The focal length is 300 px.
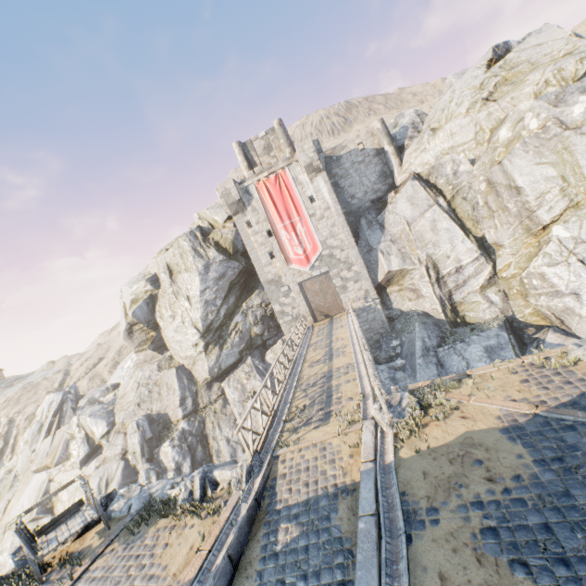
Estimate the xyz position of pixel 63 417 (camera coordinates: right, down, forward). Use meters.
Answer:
(-25.60, 13.89, 32.89)

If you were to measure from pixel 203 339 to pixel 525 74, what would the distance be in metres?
32.2

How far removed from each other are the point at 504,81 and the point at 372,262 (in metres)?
16.1

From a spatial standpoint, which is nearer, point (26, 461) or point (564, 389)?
point (564, 389)

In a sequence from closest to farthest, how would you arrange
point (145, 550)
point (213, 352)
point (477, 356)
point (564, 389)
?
point (564, 389) → point (145, 550) → point (477, 356) → point (213, 352)

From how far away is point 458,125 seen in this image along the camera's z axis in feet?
73.7

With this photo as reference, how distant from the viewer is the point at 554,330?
17.2 metres

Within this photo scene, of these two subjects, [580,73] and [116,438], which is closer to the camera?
[580,73]

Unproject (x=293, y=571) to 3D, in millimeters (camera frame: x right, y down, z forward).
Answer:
(-5, 5532, 5901)

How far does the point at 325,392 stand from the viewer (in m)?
11.8

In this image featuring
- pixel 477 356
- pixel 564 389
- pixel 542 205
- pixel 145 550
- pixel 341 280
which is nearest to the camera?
pixel 564 389

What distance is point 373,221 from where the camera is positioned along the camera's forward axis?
27306 mm

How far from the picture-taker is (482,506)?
5.05m

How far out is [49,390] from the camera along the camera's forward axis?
163 ft

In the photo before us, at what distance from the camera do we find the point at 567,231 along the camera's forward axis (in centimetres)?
1609

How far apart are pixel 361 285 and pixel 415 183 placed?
9469 mm

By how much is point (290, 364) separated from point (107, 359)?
4845 cm

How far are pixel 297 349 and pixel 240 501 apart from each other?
41.5ft

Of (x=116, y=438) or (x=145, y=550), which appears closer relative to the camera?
(x=145, y=550)

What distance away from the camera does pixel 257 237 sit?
2666 centimetres

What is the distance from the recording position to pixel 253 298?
94.0 feet

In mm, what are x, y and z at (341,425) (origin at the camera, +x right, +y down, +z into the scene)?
(1460, 4027, 9050)

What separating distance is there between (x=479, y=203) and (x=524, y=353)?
1097cm
